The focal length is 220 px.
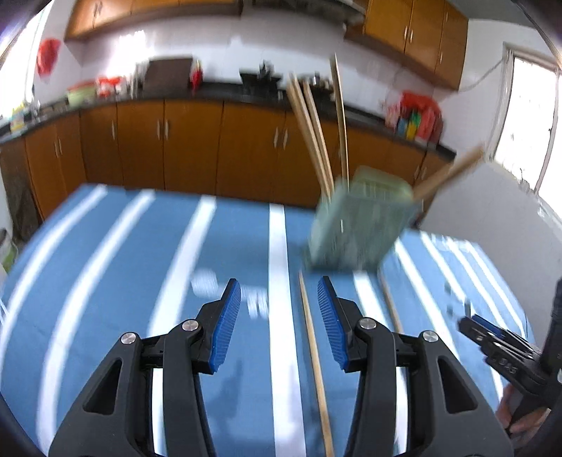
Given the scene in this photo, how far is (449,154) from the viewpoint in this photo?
1.48 m

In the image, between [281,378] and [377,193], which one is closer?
[281,378]

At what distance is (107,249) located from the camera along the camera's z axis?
0.25m

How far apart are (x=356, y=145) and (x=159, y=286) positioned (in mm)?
1457

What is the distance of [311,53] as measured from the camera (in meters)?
1.36

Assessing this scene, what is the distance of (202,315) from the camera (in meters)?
0.08

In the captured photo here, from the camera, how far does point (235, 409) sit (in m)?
0.15

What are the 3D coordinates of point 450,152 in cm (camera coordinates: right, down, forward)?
(157.3, -70.2, 145.5)

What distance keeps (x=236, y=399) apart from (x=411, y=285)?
1.087 ft

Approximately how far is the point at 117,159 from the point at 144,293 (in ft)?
4.89

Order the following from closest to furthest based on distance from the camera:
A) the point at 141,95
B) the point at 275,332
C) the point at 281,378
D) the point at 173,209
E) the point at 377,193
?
the point at 281,378 → the point at 275,332 → the point at 377,193 → the point at 173,209 → the point at 141,95

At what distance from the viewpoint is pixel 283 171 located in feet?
4.69

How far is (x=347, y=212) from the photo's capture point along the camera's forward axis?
0.24m

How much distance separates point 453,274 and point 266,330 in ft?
1.50

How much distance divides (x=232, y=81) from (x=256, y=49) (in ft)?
1.15

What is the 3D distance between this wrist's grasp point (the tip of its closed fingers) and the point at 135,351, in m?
0.09

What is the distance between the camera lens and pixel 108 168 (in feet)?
3.90

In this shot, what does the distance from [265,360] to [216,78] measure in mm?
1903

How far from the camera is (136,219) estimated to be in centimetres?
31.6

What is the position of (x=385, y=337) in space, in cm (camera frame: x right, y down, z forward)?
(3.8, 4.0, 6.5)

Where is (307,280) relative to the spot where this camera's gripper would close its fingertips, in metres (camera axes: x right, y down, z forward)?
(0.039, 0.039, 0.170)

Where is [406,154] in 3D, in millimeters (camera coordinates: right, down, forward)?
(986, -577, 1413)

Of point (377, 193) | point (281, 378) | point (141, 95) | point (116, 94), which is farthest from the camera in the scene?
point (116, 94)

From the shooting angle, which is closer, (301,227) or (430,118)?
(301,227)

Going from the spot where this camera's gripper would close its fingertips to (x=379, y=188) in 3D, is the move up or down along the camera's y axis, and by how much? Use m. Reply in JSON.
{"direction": "up", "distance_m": 0.094}

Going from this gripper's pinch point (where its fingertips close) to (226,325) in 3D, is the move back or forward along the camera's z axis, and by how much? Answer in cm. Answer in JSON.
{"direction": "back", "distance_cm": 4.6}

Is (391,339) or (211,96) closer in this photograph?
(391,339)
